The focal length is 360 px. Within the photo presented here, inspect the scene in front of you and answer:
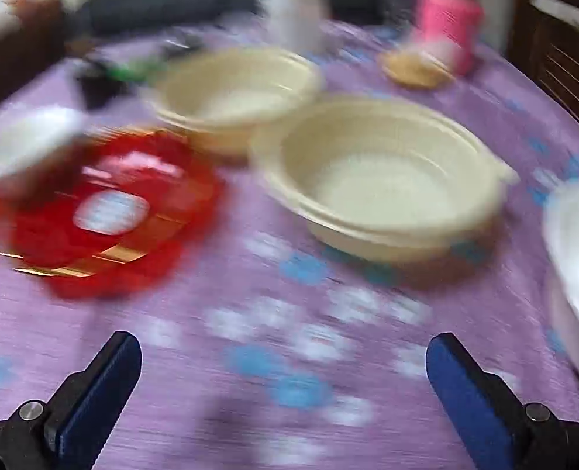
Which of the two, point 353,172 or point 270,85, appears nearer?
point 353,172

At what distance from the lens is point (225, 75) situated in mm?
333

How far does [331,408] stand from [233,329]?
6.4 cm

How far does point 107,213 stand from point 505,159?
13.22 inches

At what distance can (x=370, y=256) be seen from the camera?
7.43 inches

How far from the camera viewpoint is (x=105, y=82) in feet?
1.20

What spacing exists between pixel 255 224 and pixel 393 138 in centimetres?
12.2

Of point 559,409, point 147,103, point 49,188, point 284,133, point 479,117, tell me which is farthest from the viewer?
point 147,103

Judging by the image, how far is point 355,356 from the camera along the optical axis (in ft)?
0.54

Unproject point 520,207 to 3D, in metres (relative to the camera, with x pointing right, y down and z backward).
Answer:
(0.178, -0.020, -0.235)

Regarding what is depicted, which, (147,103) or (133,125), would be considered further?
(147,103)

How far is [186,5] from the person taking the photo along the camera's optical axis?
1211 mm

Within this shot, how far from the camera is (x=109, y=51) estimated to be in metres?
0.61

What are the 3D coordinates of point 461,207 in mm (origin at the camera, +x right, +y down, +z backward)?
(114, -18, -218)

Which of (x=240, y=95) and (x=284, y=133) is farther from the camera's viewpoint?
(x=240, y=95)

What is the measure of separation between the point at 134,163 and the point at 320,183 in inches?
5.77

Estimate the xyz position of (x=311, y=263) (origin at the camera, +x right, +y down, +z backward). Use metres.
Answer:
(0.013, 0.017, -0.206)

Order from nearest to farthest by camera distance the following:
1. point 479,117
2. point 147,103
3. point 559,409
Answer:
point 559,409 < point 479,117 < point 147,103

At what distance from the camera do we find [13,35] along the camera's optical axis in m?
1.03

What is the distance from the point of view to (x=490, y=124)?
1.029 feet

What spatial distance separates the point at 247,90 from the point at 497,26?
170.8 cm

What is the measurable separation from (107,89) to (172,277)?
1.003ft

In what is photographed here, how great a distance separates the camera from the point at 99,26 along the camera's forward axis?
49.29 inches
